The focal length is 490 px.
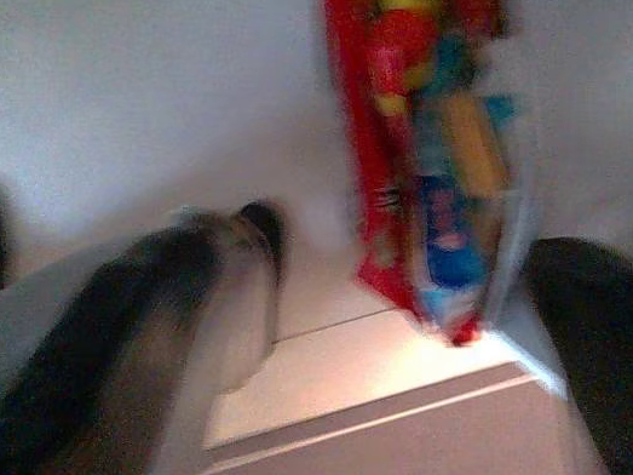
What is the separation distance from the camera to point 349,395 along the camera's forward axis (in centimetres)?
67.3

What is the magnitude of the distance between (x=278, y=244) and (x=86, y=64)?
32.1 cm

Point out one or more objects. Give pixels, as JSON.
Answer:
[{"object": "red packets", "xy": [424, 114]}]

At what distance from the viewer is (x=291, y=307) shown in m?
0.651

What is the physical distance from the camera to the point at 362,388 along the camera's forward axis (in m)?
0.671

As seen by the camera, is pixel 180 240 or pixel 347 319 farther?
pixel 347 319

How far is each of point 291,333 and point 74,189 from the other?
33.0cm

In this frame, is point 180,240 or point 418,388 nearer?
point 180,240

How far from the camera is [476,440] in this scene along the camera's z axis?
0.674 metres

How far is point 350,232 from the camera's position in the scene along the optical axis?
0.627 metres

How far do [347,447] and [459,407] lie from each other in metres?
0.162

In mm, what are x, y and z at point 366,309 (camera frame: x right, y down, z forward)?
(66, 95, 651)

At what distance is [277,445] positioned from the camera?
684 millimetres

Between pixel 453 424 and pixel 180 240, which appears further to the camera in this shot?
pixel 453 424

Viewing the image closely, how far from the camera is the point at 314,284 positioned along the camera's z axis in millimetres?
645

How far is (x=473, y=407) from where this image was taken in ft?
2.195

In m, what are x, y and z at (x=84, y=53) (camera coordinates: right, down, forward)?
(-0.283, -0.223, 0.589)

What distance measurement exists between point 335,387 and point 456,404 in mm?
167
